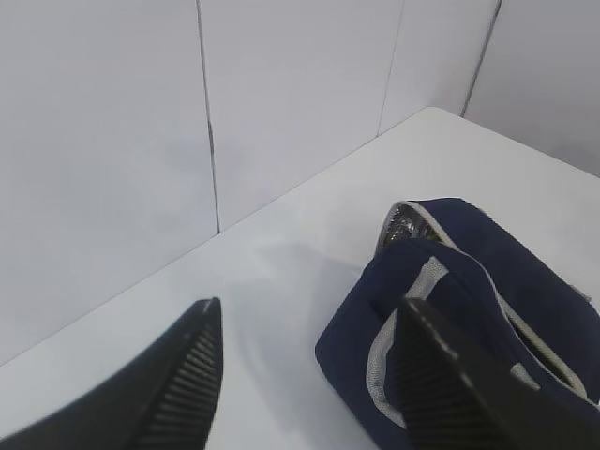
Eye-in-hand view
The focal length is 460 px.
point (551, 304)/point (170, 262) closer to camera: point (551, 304)
Euclidean point (170, 262)–point (242, 349): 7 inches
viewer distance to point (242, 349): 22 inches
estimated depth of point (91, 89): 16 inches
